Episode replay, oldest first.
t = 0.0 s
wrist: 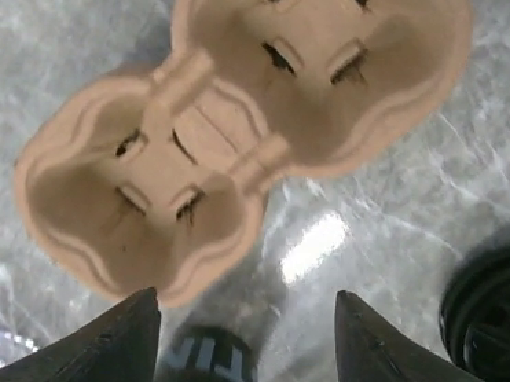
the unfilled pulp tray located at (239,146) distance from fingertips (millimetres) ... 102
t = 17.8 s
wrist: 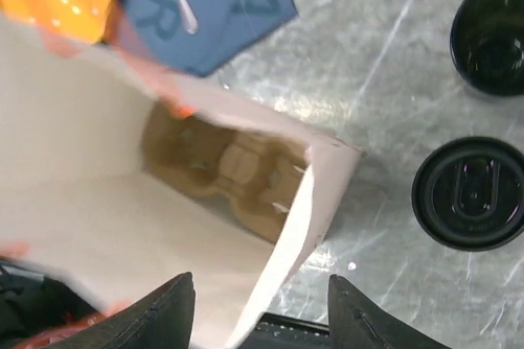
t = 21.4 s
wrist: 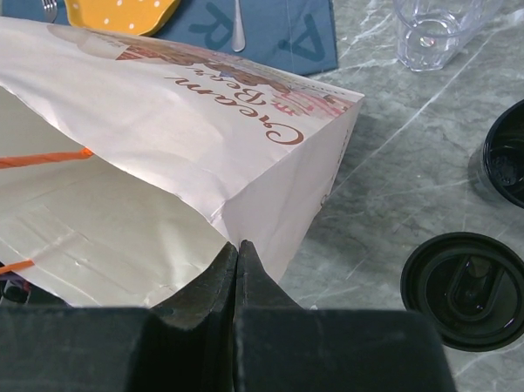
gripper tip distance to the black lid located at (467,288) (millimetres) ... 196
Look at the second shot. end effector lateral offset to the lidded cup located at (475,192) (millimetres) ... 155 to the right
